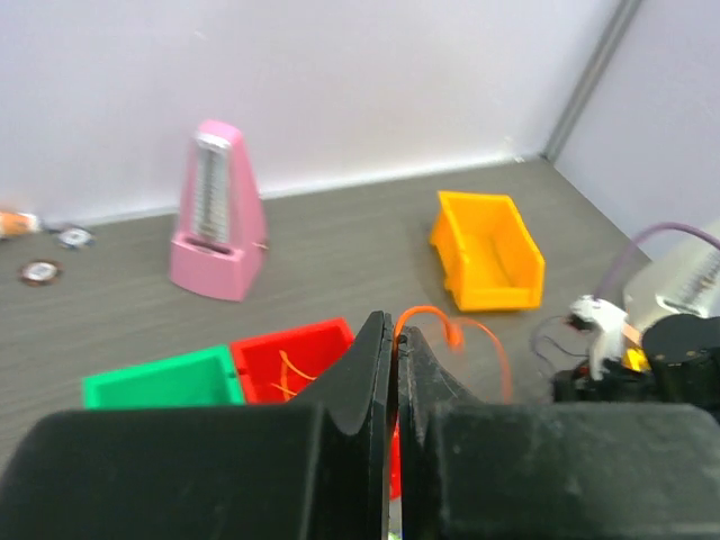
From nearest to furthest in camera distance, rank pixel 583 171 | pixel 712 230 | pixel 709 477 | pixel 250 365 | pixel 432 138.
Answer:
pixel 709 477
pixel 250 365
pixel 712 230
pixel 432 138
pixel 583 171

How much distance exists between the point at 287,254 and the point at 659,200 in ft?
2.202

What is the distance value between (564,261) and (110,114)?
67.3 cm

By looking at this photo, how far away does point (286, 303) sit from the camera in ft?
2.042

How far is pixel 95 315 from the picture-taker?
56.7 centimetres

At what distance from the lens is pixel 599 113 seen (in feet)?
2.979

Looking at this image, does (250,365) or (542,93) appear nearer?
(250,365)

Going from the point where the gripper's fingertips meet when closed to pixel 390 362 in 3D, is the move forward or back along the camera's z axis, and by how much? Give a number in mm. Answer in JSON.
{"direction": "back", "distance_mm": 43}

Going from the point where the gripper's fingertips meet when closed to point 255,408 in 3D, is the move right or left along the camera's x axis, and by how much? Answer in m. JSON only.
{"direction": "left", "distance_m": 0.018}

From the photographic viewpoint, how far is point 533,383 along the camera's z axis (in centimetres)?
59.9

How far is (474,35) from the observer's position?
0.731 meters

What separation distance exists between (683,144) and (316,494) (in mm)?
956

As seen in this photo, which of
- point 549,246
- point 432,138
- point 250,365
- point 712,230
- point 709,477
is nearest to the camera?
point 709,477

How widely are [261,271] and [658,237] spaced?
714mm

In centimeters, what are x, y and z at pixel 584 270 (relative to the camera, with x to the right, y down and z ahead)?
(37.0, 0.1, 76.8)

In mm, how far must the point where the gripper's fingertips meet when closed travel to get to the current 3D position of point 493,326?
535

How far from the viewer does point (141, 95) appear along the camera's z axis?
1.937 ft

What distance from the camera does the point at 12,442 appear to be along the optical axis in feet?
1.523

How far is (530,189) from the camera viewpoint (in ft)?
2.964

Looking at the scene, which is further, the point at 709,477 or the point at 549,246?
the point at 549,246

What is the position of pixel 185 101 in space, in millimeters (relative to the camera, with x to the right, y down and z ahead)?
(-213, -207, 618)

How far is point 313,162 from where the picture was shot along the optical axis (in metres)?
0.771

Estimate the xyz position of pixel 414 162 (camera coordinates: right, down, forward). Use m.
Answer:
(0.100, -0.193, 0.871)

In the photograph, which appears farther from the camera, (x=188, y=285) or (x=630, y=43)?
(x=630, y=43)

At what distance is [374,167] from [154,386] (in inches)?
20.38

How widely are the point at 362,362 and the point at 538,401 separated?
547mm

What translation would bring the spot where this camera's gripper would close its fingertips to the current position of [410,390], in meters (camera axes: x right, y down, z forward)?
(-0.002, 0.003, -0.061)
